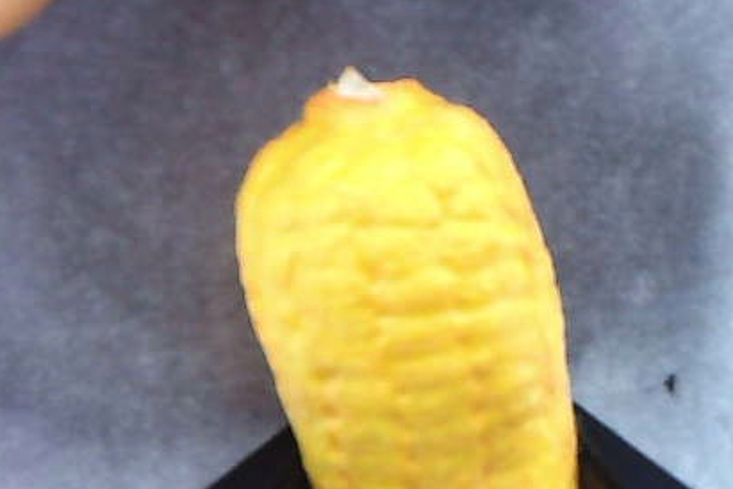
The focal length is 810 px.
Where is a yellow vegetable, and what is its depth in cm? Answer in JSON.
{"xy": [414, 356], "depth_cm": 9.9}
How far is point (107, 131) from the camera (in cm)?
12.5
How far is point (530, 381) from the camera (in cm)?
10.4
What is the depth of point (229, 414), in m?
0.135
